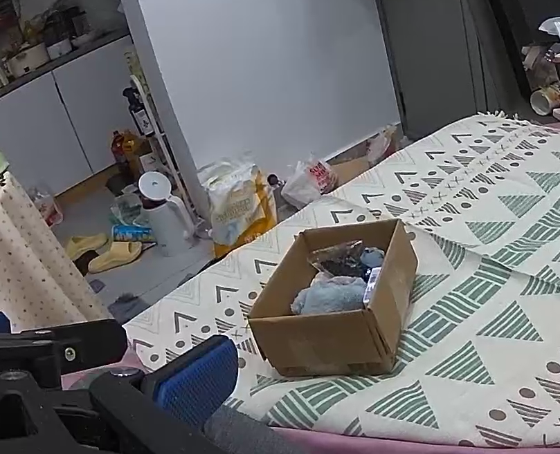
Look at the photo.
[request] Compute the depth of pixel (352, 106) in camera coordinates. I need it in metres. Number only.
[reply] 2.022
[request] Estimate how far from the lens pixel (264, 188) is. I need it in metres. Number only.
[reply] 1.742
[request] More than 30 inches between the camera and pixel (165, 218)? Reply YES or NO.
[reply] YES
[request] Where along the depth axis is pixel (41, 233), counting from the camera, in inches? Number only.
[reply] 39.3
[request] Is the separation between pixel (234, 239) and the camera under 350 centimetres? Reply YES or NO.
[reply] YES
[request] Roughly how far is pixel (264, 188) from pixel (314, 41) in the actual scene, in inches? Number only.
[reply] 23.4
